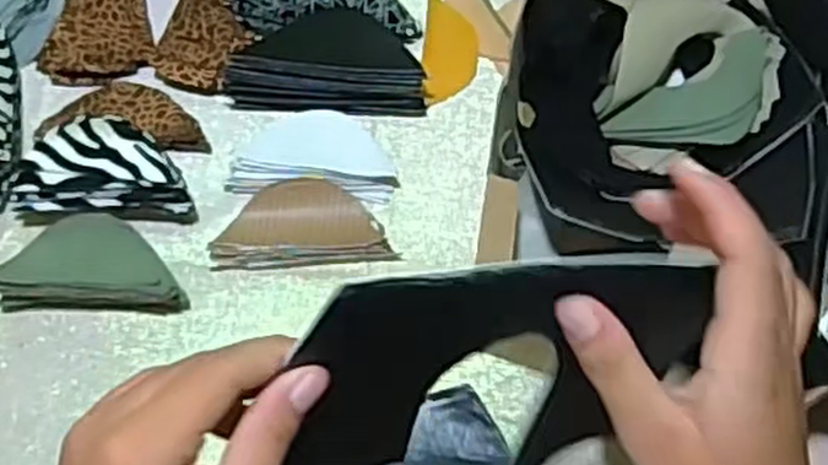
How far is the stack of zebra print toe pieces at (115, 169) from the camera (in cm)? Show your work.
Opposite edges: (10, 199), (195, 204)
True span ≈ 12.9 cm
Span in pixels = sqrt((195 - 10)^2 + (204 - 199)^2) = 185 px
Focal length ≈ 920 px
Distance = focal length * true span / span in pixels = 920 * 12.9 / 185 = 64.2 cm
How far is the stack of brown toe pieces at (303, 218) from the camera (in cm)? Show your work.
Opposite edges: (209, 245), (385, 233)
True span ≈ 12.5 cm
Span in pixels = sqrt((385 - 209)^2 + (245 - 233)^2) = 176 px
Distance = focal length * true span / span in pixels = 920 * 12.5 / 176 = 65.3 cm
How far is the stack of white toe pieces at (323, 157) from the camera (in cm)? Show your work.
Opposite edges: (230, 168), (399, 181)
True span ≈ 12.6 cm
Span in pixels = sqrt((399 - 230)^2 + (181 - 168)^2) = 169 px
Distance = focal length * true span / span in pixels = 920 * 12.6 / 169 = 68.6 cm
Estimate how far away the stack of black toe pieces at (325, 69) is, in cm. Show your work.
Opposite edges: (227, 65), (426, 75)
True span ≈ 15.4 cm
Span in pixels = sqrt((426 - 227)^2 + (75 - 65)^2) = 199 px
Distance = focal length * true span / span in pixels = 920 * 15.4 / 199 = 71.2 cm
